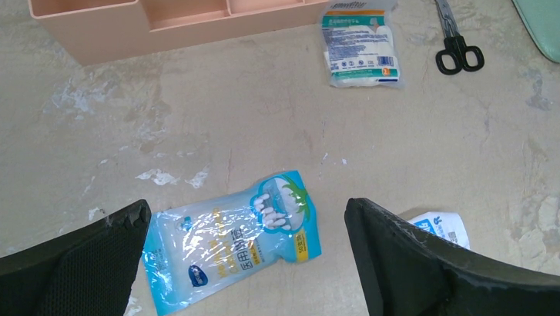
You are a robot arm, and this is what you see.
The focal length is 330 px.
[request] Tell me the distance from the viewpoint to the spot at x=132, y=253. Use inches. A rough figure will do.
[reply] The depth is 5 in.
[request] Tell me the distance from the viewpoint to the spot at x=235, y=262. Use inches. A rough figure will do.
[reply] The depth is 12 in.
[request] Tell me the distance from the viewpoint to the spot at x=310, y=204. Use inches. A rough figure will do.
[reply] The depth is 13 in.
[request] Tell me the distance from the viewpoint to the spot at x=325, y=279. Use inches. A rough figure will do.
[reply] The depth is 13 in.
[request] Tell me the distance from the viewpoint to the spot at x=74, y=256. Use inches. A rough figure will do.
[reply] The depth is 4 in.
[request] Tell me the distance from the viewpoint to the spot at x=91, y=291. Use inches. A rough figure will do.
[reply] The depth is 4 in.
